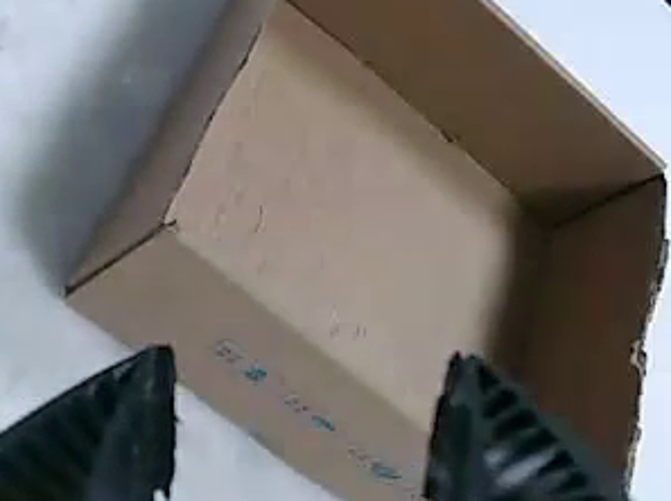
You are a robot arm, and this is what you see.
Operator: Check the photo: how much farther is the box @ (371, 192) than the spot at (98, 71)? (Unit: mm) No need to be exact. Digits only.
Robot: 41
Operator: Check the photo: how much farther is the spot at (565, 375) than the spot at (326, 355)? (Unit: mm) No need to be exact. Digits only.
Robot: 85
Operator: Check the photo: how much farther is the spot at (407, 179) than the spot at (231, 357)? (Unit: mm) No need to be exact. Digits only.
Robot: 89
